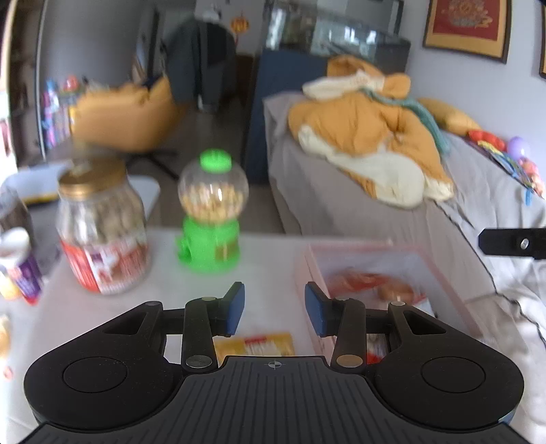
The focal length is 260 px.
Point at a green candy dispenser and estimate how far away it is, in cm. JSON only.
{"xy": [213, 187], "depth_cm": 28.3}
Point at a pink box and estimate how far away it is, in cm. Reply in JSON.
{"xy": [325, 258], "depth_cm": 32.0}
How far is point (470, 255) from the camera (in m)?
0.62
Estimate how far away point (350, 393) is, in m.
0.05
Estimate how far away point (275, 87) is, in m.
1.32
